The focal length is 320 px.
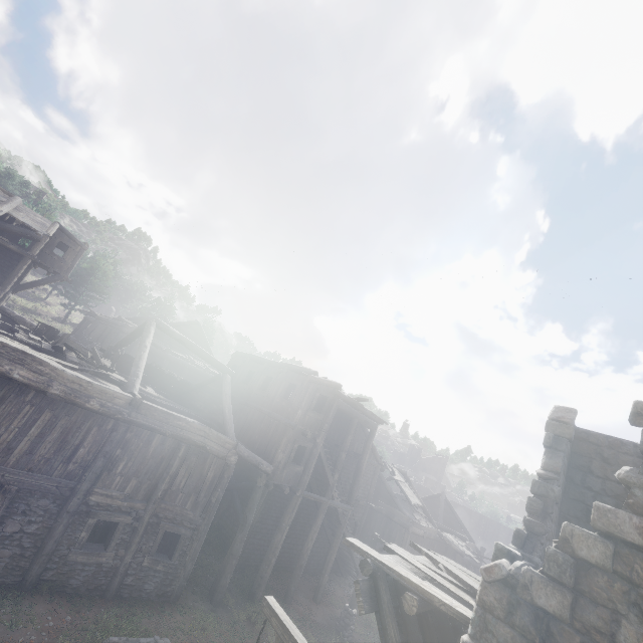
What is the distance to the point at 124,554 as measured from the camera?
36.0 ft

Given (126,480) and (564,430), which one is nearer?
(564,430)

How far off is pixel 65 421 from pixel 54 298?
59.5 meters

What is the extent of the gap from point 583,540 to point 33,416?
13188 mm

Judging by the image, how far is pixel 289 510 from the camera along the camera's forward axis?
16.2 meters

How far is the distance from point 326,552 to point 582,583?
20.9 metres

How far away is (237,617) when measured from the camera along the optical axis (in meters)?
13.1

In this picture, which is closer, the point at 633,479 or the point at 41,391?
the point at 633,479

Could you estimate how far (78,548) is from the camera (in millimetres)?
10156

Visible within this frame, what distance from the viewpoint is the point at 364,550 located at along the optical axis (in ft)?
21.2

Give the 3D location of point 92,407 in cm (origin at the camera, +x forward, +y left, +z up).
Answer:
(1039, 739, -278)

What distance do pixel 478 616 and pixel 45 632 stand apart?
430 inches

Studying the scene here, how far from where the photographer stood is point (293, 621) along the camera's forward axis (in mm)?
14867

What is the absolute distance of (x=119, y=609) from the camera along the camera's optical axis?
34.4 ft

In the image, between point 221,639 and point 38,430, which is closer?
point 38,430

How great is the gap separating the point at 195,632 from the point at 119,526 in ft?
14.9

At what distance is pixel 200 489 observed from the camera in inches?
502

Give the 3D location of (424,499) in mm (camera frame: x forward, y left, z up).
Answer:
(37656, -12062, -20887)

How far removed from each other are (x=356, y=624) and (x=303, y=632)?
4.59 meters

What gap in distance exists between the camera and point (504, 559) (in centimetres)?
526

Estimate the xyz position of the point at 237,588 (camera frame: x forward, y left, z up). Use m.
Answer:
(15.22, 3.97, -12.63)

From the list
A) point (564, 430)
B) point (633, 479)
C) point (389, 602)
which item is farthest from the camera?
point (564, 430)

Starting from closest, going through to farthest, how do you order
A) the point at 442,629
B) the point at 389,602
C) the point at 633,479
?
the point at 633,479, the point at 389,602, the point at 442,629
